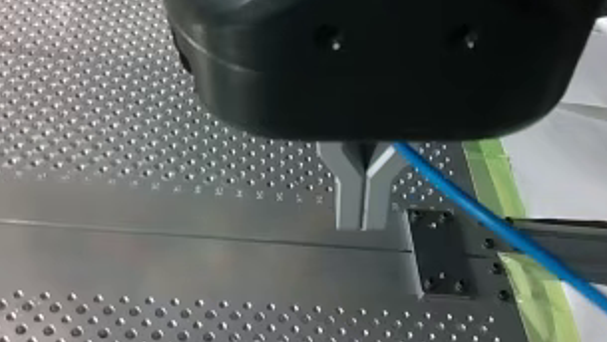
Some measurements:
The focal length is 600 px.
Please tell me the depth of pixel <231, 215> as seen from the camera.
The depth is 22.5 in.
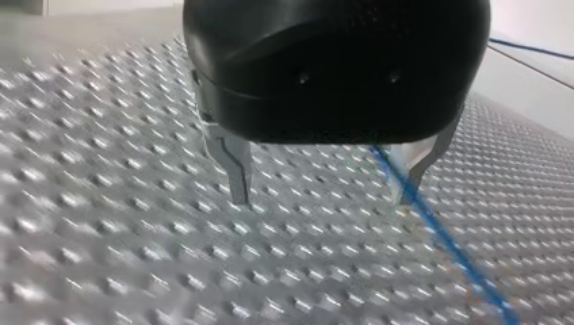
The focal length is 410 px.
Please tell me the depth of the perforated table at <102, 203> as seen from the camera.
The depth is 6.9 in.
